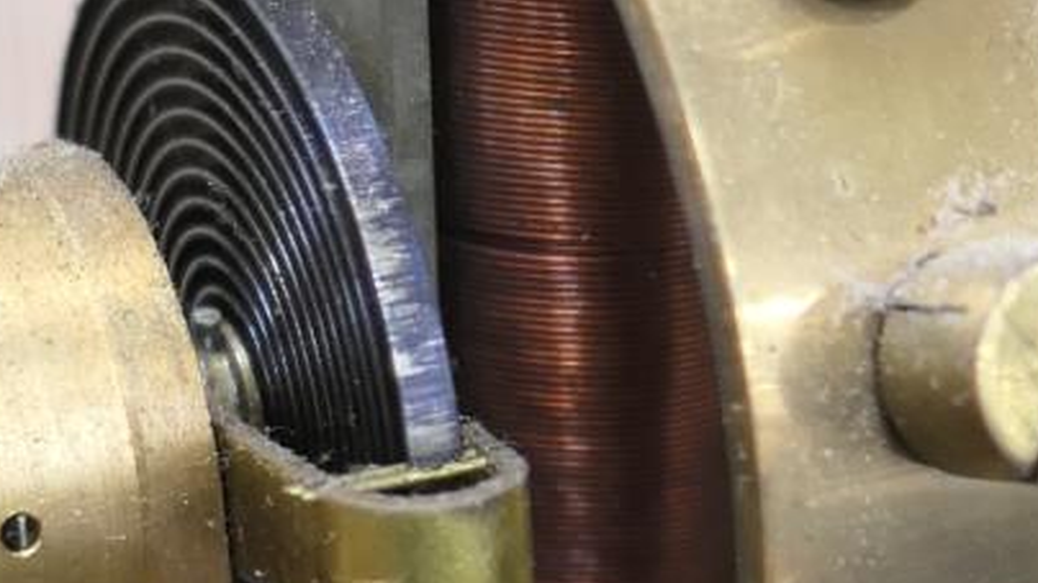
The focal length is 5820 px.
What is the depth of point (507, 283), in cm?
20.9
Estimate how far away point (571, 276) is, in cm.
20.9
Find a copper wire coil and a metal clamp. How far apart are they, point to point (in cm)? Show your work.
Copper wire coil: at (579, 409), depth ≈ 21.0 cm
Metal clamp: at (386, 540), depth ≈ 19.4 cm
Gap in the image plane ≈ 0.8 cm
Depth gap = 21.0 − 19.4 = 1.6 cm
Total distance = √(gap in the image plane² + depth gap²) = √(0.8² + 1.6²) = 1.8 cm
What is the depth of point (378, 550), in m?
0.194
